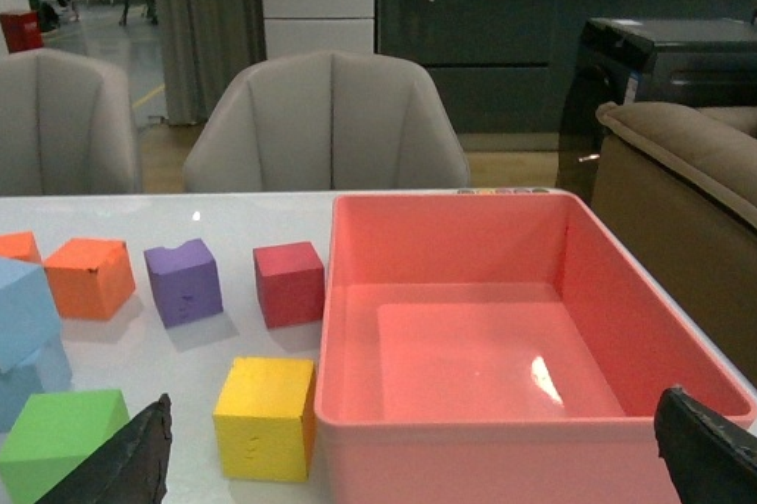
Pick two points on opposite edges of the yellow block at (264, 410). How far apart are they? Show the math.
True span ≈ 8.4 cm
Endpoints: (262, 480), (266, 358)
Apparent span = √((266 - 262)² + (480 - 358)²) = 122 px
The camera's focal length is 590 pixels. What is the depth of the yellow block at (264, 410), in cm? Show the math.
Distance = focal length · true span / apparent span = 590 · 8.4 / 122 = 40.6 cm
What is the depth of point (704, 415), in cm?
8.8
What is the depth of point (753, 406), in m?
0.32
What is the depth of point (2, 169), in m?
1.08
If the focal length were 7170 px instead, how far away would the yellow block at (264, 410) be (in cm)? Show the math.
Distance = focal length · true span / apparent span = 7170 · 8.4 / 122 = 493.7 cm
